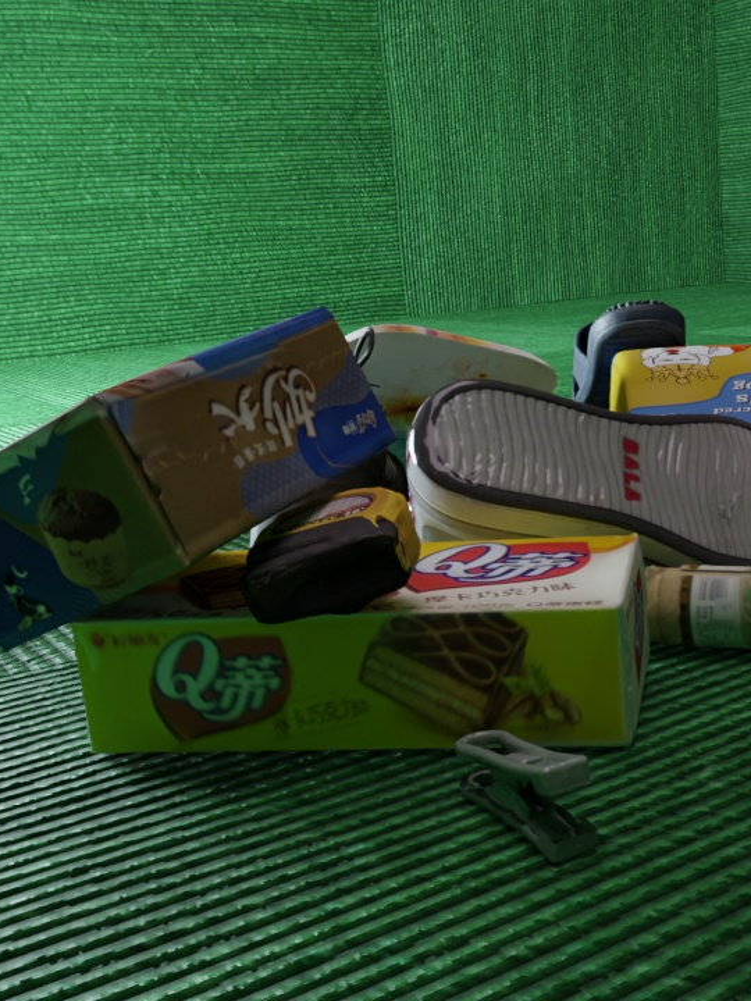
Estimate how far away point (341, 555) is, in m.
0.482
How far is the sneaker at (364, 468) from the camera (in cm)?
83.9
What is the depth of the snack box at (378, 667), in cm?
56.0
